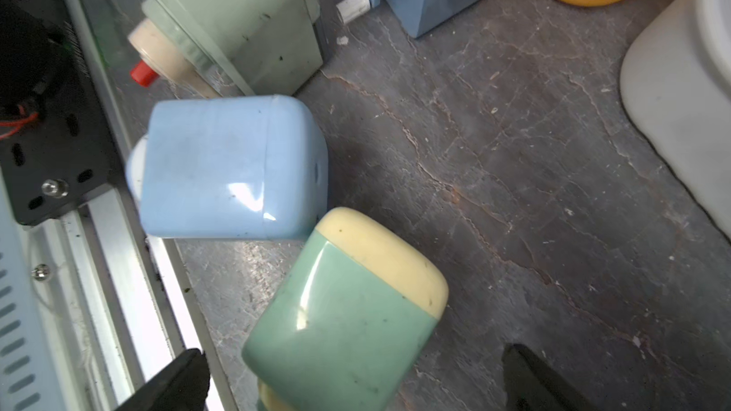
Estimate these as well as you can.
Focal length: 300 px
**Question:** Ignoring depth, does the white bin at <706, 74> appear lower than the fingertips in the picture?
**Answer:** No.

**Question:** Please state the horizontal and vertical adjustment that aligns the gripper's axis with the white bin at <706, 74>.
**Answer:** Aligning the claw with the white bin at <706, 74> in the gripper's frame takes 14.9 centimetres right and 7.5 centimetres up.

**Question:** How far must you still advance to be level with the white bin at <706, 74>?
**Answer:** 7.5 centimetres.

